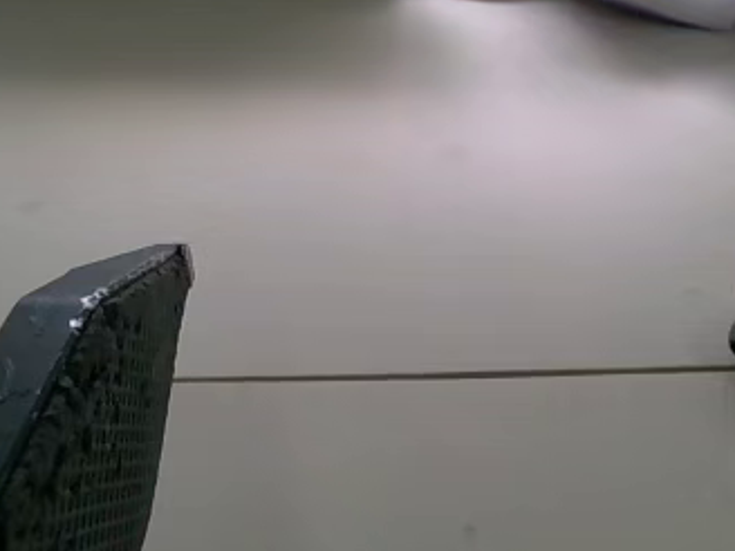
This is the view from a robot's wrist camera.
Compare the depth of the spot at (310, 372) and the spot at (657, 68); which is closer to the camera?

spot at (310, 372)

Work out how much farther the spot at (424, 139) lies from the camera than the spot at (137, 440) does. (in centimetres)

22.6

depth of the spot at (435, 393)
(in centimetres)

21.0

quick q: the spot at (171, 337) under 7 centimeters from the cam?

no

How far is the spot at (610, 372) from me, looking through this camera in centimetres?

22.4

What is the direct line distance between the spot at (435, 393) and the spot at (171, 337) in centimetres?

12.0

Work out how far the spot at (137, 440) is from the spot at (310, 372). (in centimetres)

12.2

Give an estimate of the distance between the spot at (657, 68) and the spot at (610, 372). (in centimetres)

23.7

